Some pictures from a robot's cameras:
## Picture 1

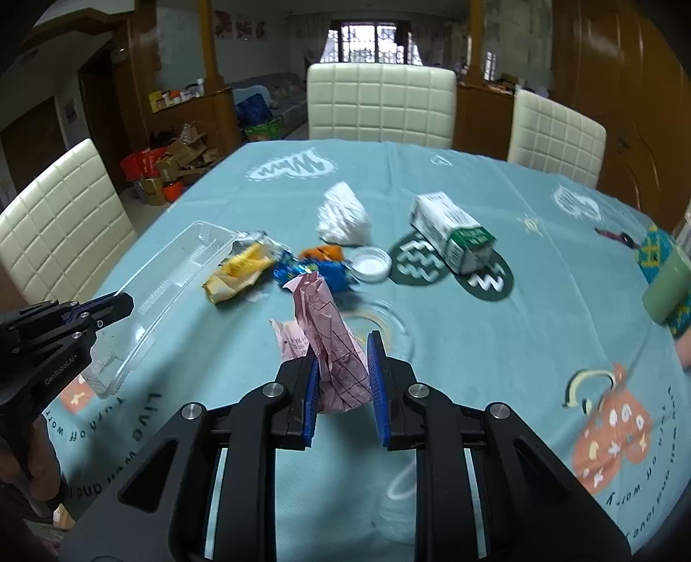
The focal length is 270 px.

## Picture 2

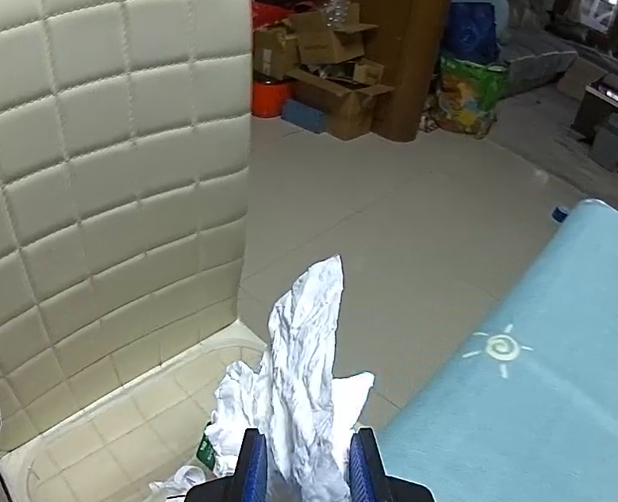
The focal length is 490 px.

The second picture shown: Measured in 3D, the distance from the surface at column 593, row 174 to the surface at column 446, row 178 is 115.1 cm.
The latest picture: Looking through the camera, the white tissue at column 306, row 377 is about 13.2 cm away.
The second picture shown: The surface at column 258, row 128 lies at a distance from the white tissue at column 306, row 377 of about 215.2 cm.
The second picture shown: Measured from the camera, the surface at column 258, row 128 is 218.7 cm away.
